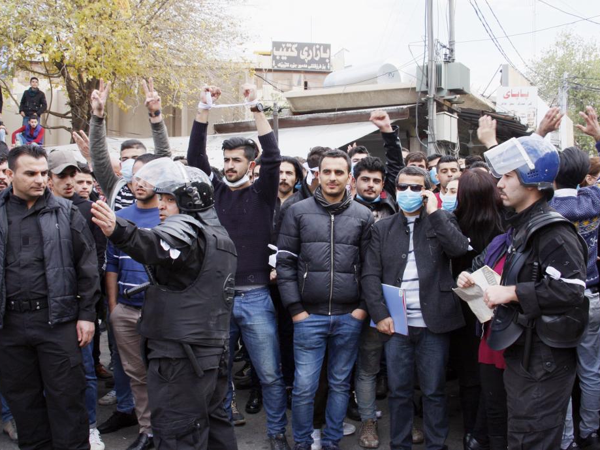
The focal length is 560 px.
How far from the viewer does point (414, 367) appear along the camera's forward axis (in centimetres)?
407

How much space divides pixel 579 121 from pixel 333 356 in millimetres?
36377

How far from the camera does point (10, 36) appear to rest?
12.7 m

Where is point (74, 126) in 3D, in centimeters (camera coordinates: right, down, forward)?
(-604, -264, 1498)

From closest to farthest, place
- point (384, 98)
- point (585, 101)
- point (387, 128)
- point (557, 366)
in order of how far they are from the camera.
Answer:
point (557, 366) < point (387, 128) < point (384, 98) < point (585, 101)

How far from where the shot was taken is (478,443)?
3.90 m

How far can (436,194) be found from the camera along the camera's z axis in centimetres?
512

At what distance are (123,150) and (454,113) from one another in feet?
37.0

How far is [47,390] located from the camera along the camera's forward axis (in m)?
3.67

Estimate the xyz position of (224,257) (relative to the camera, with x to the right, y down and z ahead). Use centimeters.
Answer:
(-43, 18, 321)

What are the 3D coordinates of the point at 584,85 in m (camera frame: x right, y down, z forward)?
(17.57, -8.63, 34.66)

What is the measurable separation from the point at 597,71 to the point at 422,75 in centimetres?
2770

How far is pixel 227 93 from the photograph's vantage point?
18.4 metres

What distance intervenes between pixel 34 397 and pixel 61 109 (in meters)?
21.0

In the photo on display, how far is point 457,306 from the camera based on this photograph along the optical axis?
12.9ft

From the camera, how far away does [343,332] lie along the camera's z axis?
408 centimetres

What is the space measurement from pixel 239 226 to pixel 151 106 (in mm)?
1194

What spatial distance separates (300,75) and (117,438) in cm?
4542

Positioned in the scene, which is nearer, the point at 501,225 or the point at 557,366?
the point at 557,366

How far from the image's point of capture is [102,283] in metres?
4.62

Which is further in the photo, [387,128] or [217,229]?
[387,128]

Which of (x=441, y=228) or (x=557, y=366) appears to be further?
(x=441, y=228)

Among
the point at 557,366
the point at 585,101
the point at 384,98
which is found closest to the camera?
the point at 557,366
